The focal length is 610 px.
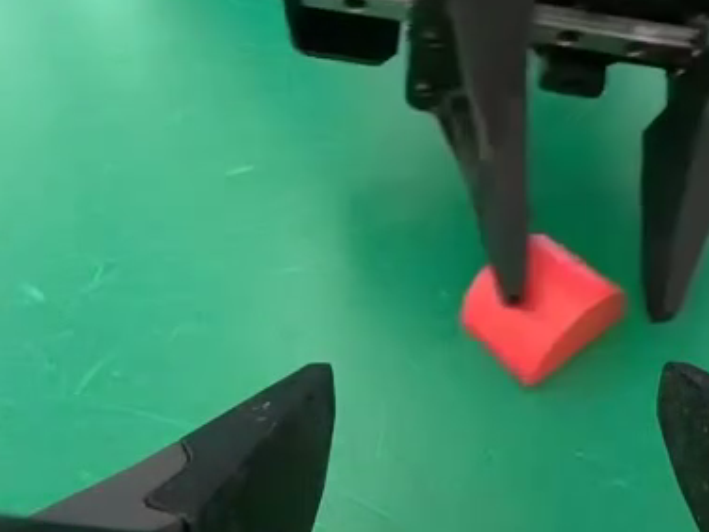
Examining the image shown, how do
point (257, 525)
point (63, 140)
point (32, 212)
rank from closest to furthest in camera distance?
point (257, 525)
point (32, 212)
point (63, 140)

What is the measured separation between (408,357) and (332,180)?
0.078 m

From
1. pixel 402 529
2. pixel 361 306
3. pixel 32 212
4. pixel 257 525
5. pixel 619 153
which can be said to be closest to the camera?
pixel 257 525

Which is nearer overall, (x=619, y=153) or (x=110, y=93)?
(x=619, y=153)

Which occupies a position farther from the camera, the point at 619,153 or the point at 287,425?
the point at 619,153

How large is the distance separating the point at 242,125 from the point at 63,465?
0.137 meters

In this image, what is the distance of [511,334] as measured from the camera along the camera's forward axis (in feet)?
0.517

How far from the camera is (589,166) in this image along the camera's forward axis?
207 mm

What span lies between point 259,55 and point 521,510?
218mm

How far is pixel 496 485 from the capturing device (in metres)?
0.142

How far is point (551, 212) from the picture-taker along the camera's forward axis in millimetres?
196

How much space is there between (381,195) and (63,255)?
106 mm

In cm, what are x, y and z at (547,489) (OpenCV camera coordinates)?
(4.6, 5.4, 14.0)

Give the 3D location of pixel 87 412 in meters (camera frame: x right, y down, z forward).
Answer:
(-0.071, 0.040, 0.174)

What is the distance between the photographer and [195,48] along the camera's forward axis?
287 mm

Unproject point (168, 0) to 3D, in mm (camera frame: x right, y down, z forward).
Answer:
(-89, -128, 317)

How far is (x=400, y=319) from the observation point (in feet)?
0.584

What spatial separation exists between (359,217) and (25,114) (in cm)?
15.4

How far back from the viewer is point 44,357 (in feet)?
0.616

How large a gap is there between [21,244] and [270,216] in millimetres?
83

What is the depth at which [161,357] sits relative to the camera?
18.2 cm

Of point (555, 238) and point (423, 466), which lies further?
point (555, 238)

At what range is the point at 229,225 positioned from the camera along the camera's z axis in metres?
0.213
